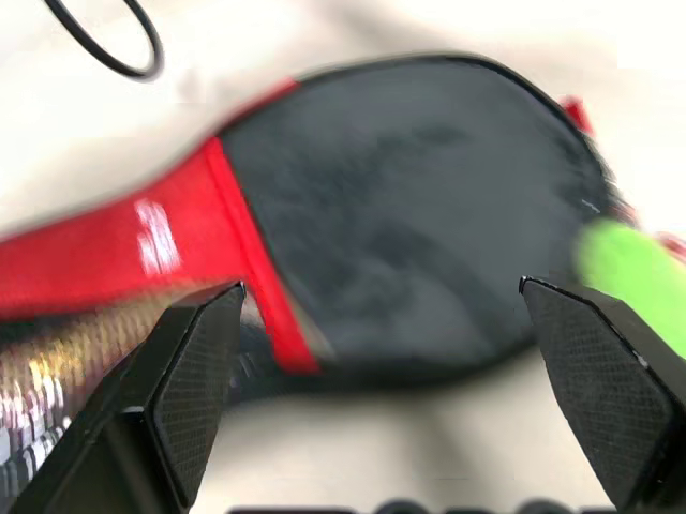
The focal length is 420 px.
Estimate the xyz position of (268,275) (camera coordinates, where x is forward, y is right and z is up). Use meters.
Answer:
(0.177, -0.029, -0.008)

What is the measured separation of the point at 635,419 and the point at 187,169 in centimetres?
19.6

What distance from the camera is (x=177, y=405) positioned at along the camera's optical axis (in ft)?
0.215

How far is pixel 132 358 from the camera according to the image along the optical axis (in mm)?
68

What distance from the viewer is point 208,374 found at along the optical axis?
3.08 inches

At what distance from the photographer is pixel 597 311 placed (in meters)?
0.076

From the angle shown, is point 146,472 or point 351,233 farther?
point 351,233

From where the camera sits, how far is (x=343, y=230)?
18.2 centimetres

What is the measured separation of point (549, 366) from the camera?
3.64 inches

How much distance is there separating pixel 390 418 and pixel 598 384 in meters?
0.088

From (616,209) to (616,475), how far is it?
0.481 feet

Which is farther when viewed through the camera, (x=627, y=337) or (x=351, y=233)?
(x=351, y=233)

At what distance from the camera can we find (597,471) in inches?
2.90

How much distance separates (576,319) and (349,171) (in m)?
0.130

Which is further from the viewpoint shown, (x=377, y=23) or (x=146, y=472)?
(x=377, y=23)

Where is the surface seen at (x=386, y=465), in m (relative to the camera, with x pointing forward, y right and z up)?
(0.143, 0.017, -0.071)

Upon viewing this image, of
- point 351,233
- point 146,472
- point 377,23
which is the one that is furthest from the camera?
point 377,23

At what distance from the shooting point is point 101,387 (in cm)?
6.3

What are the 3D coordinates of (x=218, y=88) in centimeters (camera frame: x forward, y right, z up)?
(23.5, -6.7, 9.4)

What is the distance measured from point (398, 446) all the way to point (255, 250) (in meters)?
0.096

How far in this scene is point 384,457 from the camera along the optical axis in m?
0.144

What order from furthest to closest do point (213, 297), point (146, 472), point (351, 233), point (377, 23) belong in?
1. point (377, 23)
2. point (351, 233)
3. point (213, 297)
4. point (146, 472)
